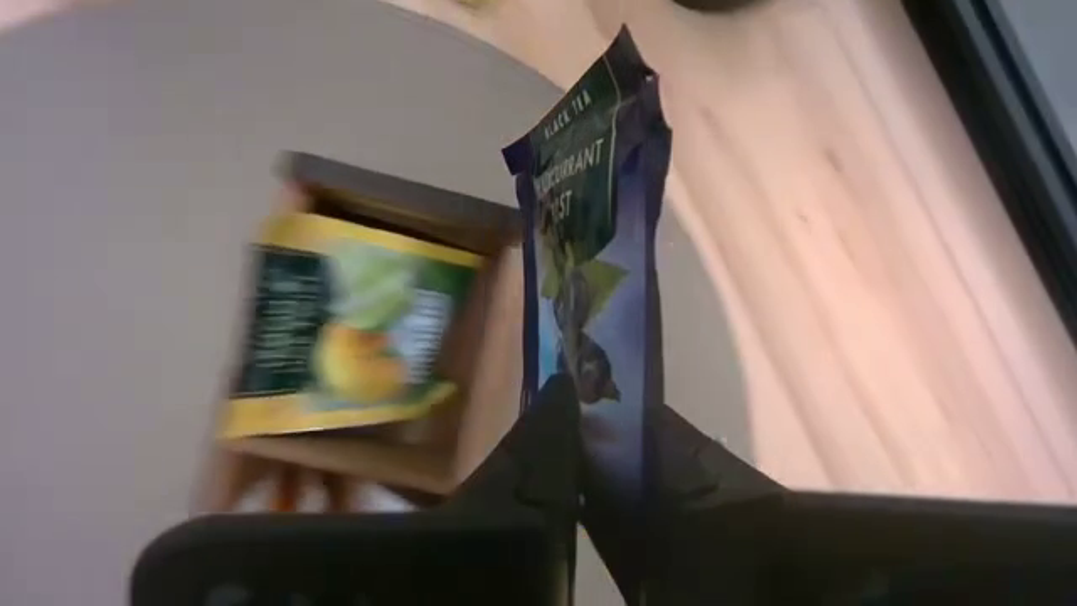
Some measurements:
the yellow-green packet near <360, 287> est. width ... 57 millimeters.
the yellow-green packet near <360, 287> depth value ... 169 millimeters.
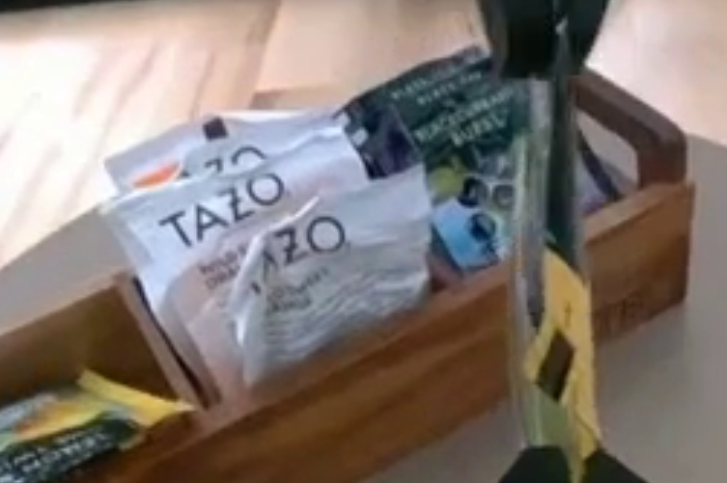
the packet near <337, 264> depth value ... 242 millimeters.
